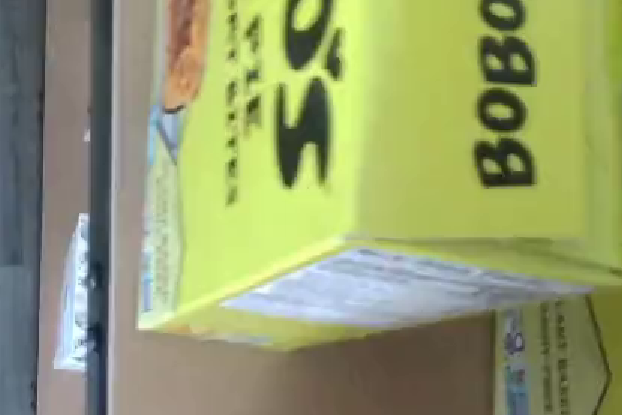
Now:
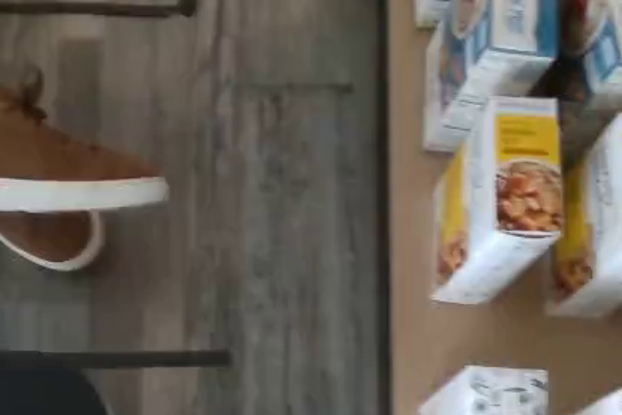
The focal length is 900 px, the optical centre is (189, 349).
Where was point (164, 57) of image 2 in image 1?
out of view
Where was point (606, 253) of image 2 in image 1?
hidden
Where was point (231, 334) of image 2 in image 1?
out of view
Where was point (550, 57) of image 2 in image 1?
out of view
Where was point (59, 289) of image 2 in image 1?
out of view
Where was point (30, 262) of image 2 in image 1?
out of view
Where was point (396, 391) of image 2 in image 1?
[44, 236]
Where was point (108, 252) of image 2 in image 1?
out of view
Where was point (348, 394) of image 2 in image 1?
[4, 238]
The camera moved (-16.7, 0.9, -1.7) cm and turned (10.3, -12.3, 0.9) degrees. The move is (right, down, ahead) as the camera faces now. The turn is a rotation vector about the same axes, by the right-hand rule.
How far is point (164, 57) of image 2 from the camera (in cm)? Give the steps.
In image 1: out of view, so can't triangulate
Estimated depth ≈ 114.7 cm
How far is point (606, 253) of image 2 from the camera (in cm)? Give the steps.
In image 1: hidden, so can't triangulate
Estimated depth ≈ 82.8 cm
